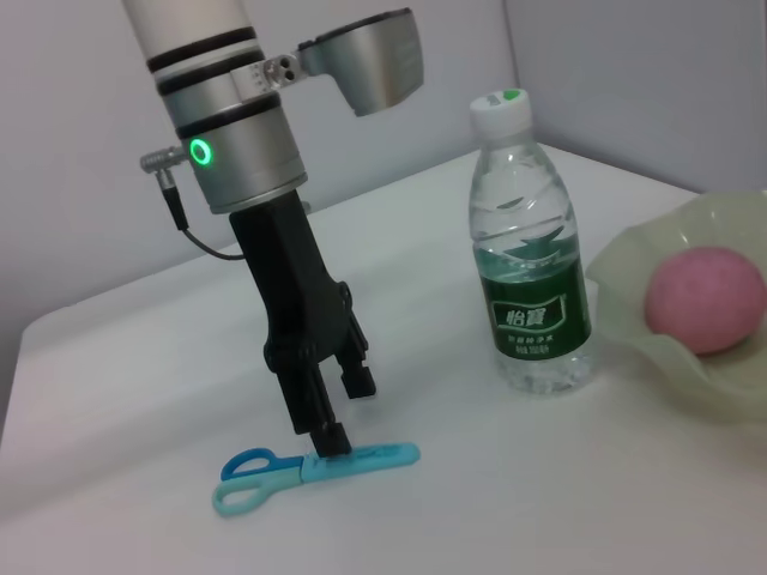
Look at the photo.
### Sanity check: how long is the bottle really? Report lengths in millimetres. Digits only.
177

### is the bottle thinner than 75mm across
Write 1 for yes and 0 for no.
1

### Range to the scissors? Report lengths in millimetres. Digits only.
432

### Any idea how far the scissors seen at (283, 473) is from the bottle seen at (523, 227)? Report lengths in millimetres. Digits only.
201

